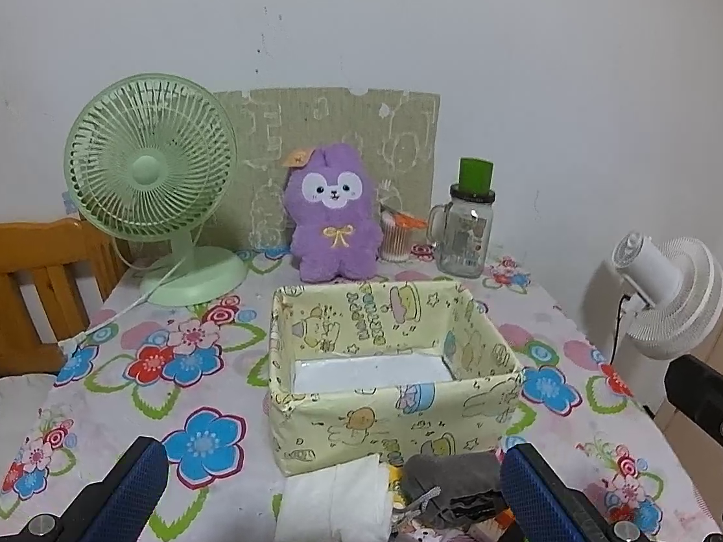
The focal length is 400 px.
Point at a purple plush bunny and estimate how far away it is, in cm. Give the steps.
Pixel: (332, 214)
Endpoints: (290, 220), (375, 208)
Span in the image = √((375 − 290)² + (220 − 208)²) = 86 px
Physical span ≈ 13.1 cm
Depth = focal length × physical span ÷ span in the image = 400 × 13.1 ÷ 86 = 60.9 cm
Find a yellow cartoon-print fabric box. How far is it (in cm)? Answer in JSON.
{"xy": [393, 424], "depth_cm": 28.2}
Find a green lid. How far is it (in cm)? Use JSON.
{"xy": [475, 176], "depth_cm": 53.3}
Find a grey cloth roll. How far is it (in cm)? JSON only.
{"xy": [452, 486], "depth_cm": 24.2}
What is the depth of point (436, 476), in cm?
25.3
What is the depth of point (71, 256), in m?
0.623
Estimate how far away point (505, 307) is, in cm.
54.2
